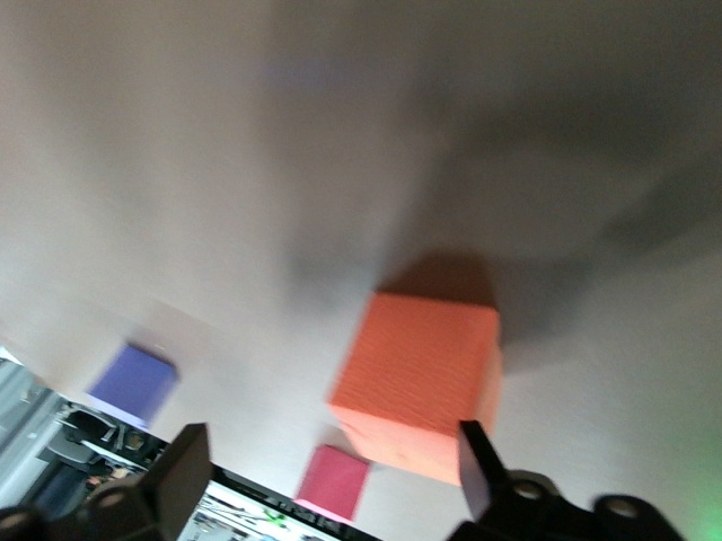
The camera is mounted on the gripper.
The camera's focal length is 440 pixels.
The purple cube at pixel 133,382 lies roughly 0.361 meters from the fingertips.
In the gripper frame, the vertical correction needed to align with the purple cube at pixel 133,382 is 0.085 meters down.
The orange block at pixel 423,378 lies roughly 0.039 meters from the fingertips.
